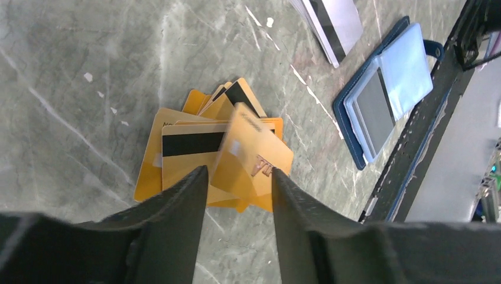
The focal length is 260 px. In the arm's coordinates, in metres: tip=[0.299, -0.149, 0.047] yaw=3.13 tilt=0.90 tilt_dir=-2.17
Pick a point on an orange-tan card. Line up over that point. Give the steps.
Orange-tan card: pixel (253, 150)
Spot straight below the gripper: (225, 167)
Error right in the image: about 0.021 m
Error up in the image: about 0.008 m
Image right, in the arm's axes = (cos(yaw), sin(yaw)) = (cos(3.13), sin(3.13)) = (-1.000, 0.012)
Image up, in the arm's axes = (-sin(yaw), cos(yaw)) = (-0.012, -1.000)
Move = error right * image right + error up * image up = 0.021 * (-1.000, 0.012) + 0.008 * (-0.012, -1.000) = (-0.021, -0.008) m
New position = tip + move = (0.299, -0.149) + (-0.021, -0.008) = (0.278, -0.157) m
Length of the move = sqrt((-0.021)^2 + (-0.008)^2) = 0.022 m
Lined up already (within 0.02 m)? 0.022 >= 0.02, so no
